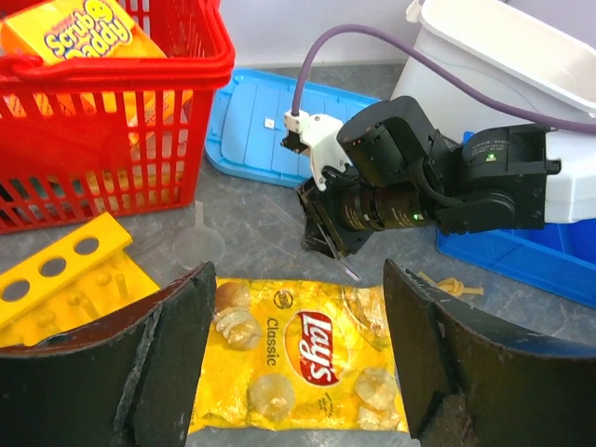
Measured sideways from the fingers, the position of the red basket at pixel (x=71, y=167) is 21.9 centimeters to the left.
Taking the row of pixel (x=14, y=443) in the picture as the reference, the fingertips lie above it.
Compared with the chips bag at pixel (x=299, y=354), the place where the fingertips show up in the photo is higher.
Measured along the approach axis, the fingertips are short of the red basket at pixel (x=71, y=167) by 18.4 centimeters.
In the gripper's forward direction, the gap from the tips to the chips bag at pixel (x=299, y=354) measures 7.0 centimeters.
